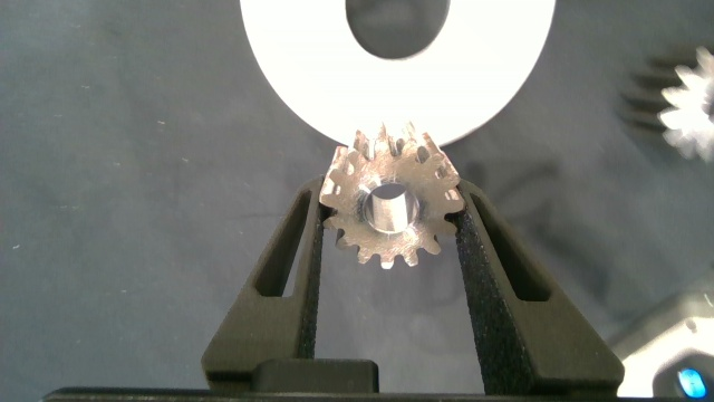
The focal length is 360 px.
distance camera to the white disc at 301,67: 17.0 centimetres
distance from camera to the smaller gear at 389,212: 11.6 centimetres
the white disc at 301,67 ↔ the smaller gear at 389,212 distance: 9.3 centimetres
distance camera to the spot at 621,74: 18.0 centimetres
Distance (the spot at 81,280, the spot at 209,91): 14.4 centimetres
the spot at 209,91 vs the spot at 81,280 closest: the spot at 209,91
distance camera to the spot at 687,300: 22.9 centimetres
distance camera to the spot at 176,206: 20.0 centimetres
